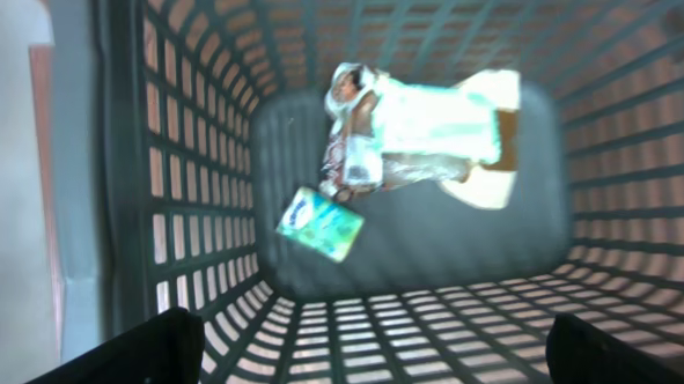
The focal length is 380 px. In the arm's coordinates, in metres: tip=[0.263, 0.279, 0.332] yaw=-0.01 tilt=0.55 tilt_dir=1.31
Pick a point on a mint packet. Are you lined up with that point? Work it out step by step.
Mint packet: pixel (320, 224)
Going straight down, the gripper lands at: (326, 251)
Offset right in the picture ≈ -0.007 m
Offset up in the picture ≈ 0.026 m
Picture right, in the arm's axes = (cos(yaw), sin(yaw)) = (cos(-0.01), sin(-0.01)) = (1.000, -0.010)
Picture up, in the arm's axes = (-sin(yaw), cos(yaw)) = (0.010, 1.000)
Move = offset right × picture right + offset up × picture up = -0.007 × (1.000, -0.010) + 0.026 × (0.010, 1.000) = (-0.007, 0.026) m
Goal = tip + move = (0.263, 0.279) + (-0.007, 0.026) = (0.256, 0.305) m
Length of the move = √((-0.007)² + 0.026²) = 0.027 m
Lined up (within 0.02 m)? 0.027 ≥ 0.02, so no
